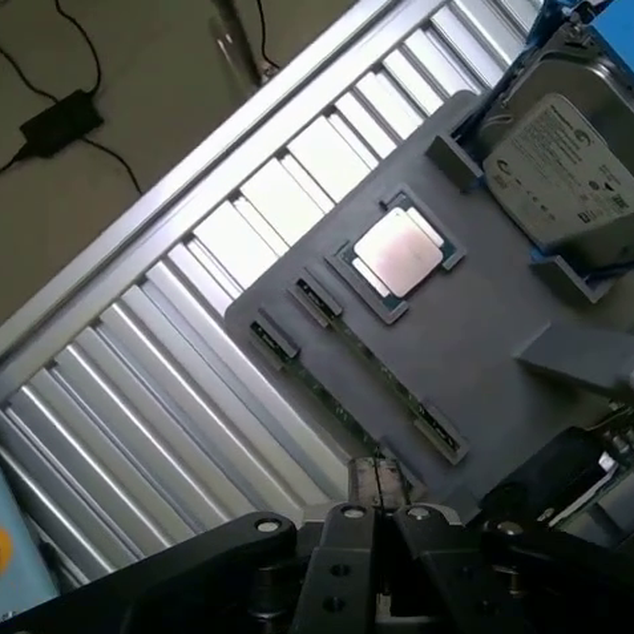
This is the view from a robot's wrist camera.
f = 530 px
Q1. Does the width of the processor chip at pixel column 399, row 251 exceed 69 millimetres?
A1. No.

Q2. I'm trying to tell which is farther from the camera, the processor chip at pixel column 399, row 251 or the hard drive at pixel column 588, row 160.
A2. processor chip

